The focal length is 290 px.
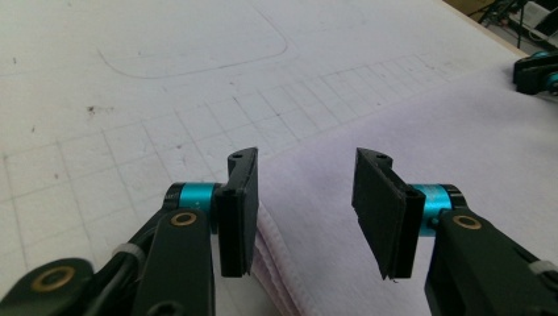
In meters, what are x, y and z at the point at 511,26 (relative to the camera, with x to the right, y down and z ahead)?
(2.100, -1.186, 2.567)

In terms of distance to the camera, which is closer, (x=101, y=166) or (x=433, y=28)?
(x=101, y=166)

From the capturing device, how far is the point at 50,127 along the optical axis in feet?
0.47

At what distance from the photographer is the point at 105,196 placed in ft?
0.42

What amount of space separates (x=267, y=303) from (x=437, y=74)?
0.904ft

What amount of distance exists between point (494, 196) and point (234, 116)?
0.17 m

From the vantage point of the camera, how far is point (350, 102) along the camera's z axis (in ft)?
0.72

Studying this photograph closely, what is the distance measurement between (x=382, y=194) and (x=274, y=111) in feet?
0.40

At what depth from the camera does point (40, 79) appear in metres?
0.16

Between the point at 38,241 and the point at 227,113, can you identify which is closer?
the point at 38,241

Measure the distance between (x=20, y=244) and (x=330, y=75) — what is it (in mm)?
215

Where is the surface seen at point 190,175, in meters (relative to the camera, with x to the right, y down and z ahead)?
(-0.045, 0.009, 0.145)

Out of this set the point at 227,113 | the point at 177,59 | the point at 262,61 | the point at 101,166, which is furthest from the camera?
the point at 262,61

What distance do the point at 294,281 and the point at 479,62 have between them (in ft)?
1.19

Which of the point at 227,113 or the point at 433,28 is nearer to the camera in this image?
the point at 227,113

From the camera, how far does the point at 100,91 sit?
0.539 ft

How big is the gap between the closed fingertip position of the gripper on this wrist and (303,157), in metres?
0.05

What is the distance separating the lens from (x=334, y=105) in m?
0.21

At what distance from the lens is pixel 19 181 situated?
123mm

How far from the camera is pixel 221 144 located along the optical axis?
0.16 meters

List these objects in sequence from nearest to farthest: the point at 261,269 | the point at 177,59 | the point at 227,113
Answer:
the point at 261,269 < the point at 227,113 < the point at 177,59

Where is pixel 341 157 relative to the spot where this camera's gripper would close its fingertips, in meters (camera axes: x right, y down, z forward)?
(0.027, -0.008, 0.053)

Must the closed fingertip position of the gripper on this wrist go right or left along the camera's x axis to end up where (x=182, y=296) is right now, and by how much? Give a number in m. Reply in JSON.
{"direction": "left", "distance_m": 0.026}

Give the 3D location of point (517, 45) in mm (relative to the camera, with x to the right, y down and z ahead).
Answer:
(1899, -896, 2257)

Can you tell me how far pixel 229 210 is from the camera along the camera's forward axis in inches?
2.84

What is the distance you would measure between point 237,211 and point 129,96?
0.434ft

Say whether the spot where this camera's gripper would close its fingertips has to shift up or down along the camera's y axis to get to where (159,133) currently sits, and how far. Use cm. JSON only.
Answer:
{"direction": "up", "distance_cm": 2.1}
